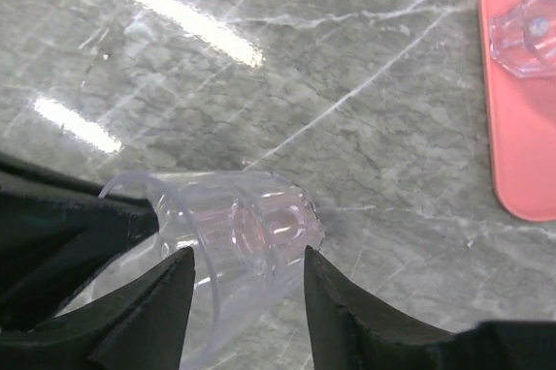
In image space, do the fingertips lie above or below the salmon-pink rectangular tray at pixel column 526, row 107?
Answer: Below
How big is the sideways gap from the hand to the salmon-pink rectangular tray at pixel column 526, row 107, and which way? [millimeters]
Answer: Right: 200 mm
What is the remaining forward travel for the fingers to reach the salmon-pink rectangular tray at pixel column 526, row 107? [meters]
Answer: 0.157 m
